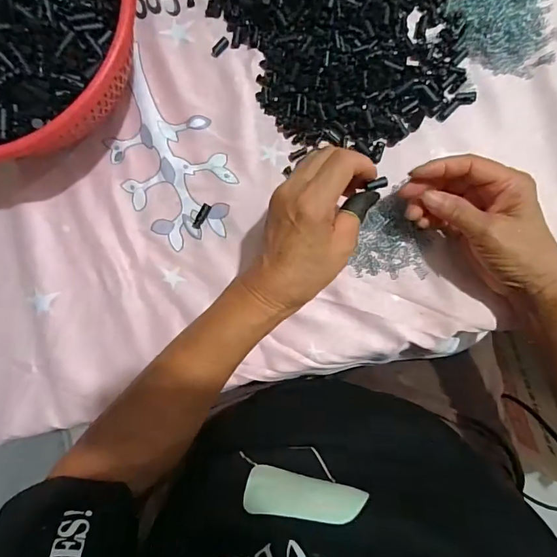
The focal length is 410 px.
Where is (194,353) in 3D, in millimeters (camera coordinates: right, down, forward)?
(-63, 57, 307)

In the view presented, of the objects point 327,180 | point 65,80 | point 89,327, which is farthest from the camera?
point 89,327

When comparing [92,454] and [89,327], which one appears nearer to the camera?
[92,454]

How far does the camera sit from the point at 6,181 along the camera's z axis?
17.85 inches

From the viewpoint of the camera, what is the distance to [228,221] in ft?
1.337

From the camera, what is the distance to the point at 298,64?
0.393 meters

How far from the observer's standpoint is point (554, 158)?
1.202 feet

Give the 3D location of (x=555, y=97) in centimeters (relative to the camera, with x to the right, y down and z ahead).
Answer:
(25.2, -16.4, 37.1)

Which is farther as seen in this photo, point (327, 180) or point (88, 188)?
point (88, 188)

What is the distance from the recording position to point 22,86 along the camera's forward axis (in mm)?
336

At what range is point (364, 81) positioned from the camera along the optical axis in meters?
0.382

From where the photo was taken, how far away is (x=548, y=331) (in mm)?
323

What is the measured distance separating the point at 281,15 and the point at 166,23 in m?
0.126

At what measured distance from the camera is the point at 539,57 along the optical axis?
0.372 meters

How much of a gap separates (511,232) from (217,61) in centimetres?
32.7

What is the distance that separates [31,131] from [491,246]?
0.378 meters

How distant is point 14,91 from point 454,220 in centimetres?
37.4

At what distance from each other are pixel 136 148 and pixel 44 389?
0.264 meters

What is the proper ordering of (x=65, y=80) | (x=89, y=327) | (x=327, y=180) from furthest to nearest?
(x=89, y=327) → (x=65, y=80) → (x=327, y=180)

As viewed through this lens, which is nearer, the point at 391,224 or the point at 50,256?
the point at 391,224

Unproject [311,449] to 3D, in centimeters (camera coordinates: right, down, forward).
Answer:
(2.4, 12.7, 30.3)

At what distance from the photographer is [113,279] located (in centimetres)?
41.4

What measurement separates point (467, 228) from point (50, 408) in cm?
42.2
